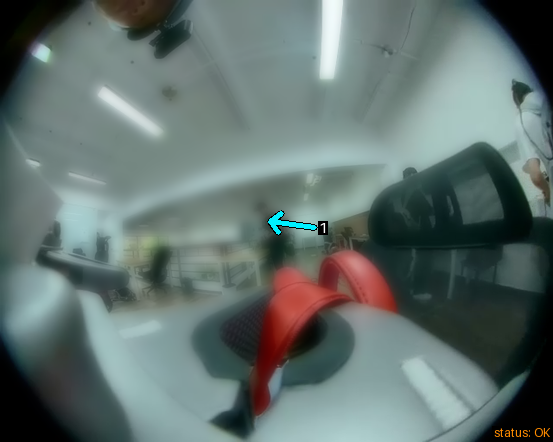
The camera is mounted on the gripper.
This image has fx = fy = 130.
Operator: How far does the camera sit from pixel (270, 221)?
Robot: 263 cm
